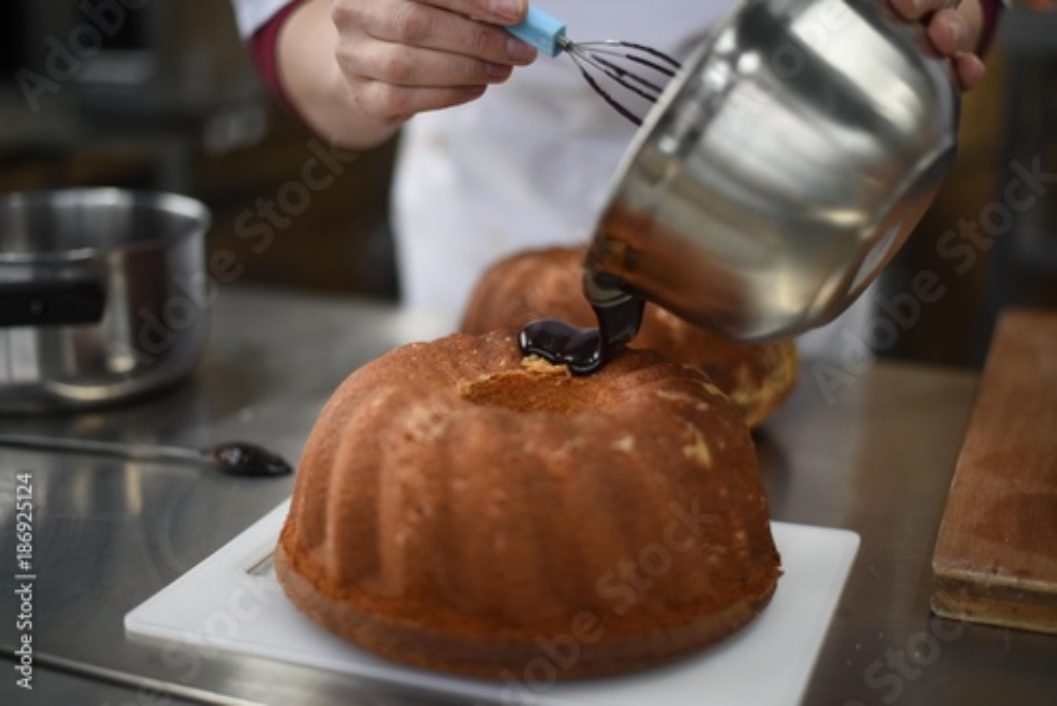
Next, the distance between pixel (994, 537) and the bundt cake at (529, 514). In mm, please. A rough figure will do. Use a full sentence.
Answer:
Measured in 3D, the distance from pixel (994, 537) to the bundt cake at (529, 514) is 257 mm.
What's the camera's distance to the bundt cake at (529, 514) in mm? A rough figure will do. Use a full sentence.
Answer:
The depth of the bundt cake at (529, 514) is 920 mm.
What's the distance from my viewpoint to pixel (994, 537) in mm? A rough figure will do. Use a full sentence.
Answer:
Pixel (994, 537) lies at roughly 1020 mm from the camera.
